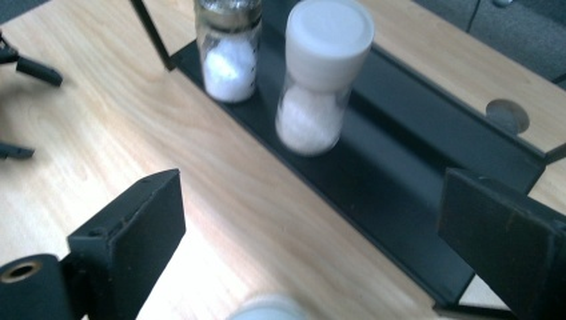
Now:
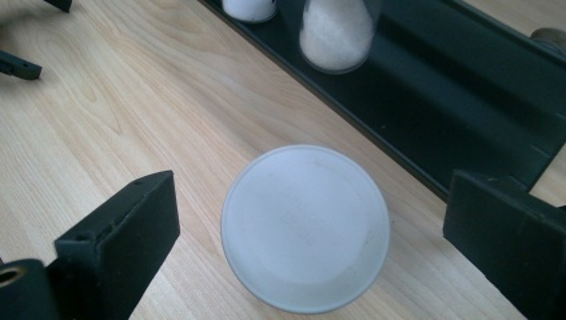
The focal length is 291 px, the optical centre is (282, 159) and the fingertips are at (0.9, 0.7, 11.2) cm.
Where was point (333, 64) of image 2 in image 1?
[306, 149]
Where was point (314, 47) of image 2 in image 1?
[289, 134]
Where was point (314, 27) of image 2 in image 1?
[288, 118]
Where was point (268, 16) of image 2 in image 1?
[248, 96]
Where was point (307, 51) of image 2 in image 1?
[283, 137]
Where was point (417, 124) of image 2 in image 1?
[382, 202]
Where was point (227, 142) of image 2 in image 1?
[211, 220]
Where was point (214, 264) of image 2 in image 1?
out of view
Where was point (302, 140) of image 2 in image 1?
[279, 217]
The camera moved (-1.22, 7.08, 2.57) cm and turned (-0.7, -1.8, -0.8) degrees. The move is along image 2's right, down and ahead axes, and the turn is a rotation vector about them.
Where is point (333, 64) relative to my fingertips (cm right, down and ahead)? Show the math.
Same point in image 1: (306, 149)
Lens distortion: small
Without the rotation = (306, 149) rotated by (0.7, 1.8, 0.8) degrees = (315, 146)
Shift in y = 146 - 64 = 82 px
Pixels from centre = 146 - 159 = -13 px
Depth = (focal length · move down - pixels from centre · move ahead) / shift = (291 · 7.08 - (-13) · 2.57) / 82 = (2060.28 - (-33.41)) / 82 = 2093.69 / 82 = 25.5 cm
Right of the camera = (x - centre x) · depth / focal length = (333 - 282) · 25.5 / 291 = 4.5 cm
Down from the camera = (y - centre y) · depth / focal length = (64 - 159) · 25.5 / 291 = -8.3 cm
From the fingertips = (right, down, depth) - fingertips = (4.5, -8.3, 25.5) - (0.9, 0.7, 11.2) = (3.6, -9.0, 14.3) cm
Between the fingers? no
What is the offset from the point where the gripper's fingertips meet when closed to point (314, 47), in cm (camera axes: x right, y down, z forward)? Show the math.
Same point in image 1: (289, 134)
Lens distortion: small
Without the rotation = (289, 134) rotated by (0.7, 1.8, 0.8) degrees = (299, 131)
Shift in y = 131 - 47 = 84 px
Pixels from centre = 131 - 159 = -28 px
Depth = (focal length · move down - pixels from centre · move ahead) / shift = (291 · 7.08 - (-28) · 2.57) / 84 = (2060.28 - (-71.96)) / 84 = 2132.24 / 84 = 25.4 cm
Right of the camera = (x - centre x) · depth / focal length = (314 - 282) · 25.4 / 291 = 2.8 cm
Down from the camera = (y - centre y) · depth / focal length = (47 - 159) · 25.4 / 291 = -9.8 cm
From the fingertips = (right, down, depth) - fingertips = (2.8, -9.8, 25.4) - (0.9, 0.7, 11.2) = (1.9, -10.5, 14.2) cm
Between the fingers? no
